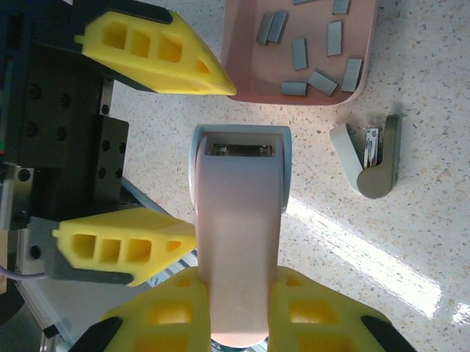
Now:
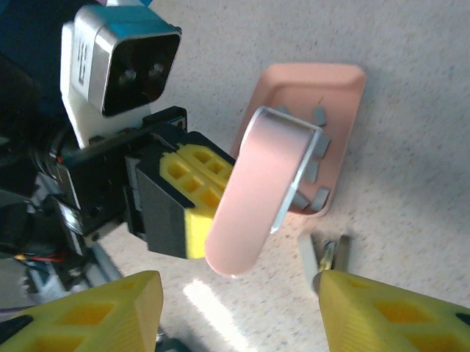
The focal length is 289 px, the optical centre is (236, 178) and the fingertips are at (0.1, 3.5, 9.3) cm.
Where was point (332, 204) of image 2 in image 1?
[369, 76]
